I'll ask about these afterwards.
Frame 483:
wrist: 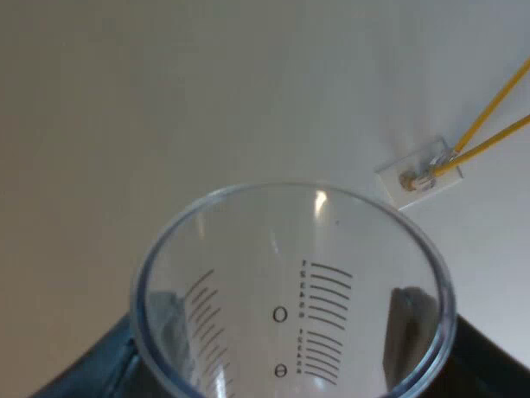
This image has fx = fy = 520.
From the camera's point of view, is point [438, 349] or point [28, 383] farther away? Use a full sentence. When point [28, 383] and point [438, 349] are compared by camera distance, the farther is point [28, 383].
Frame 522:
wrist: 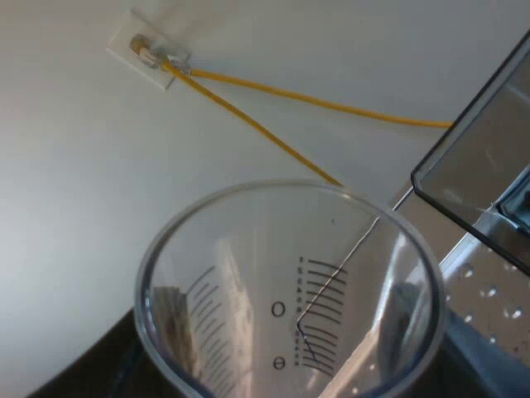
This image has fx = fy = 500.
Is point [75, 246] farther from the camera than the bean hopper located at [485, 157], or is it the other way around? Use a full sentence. Of point [75, 246] and the bean hopper located at [485, 157], the camera is farther from point [75, 246].
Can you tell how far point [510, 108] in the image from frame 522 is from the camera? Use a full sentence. The camera sees point [510, 108] in the image from frame 522 at a depth of 22.8 cm.
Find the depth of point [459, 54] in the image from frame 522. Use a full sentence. The camera is separated from point [459, 54] in the image from frame 522 by 93.8 cm.
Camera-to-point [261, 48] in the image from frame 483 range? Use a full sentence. The z-distance from the camera to point [261, 48] in the image from frame 483 is 80.9 cm.
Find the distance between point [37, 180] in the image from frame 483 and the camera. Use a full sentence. The distance between the lens and point [37, 180] in the image from frame 483 is 89.3 cm.
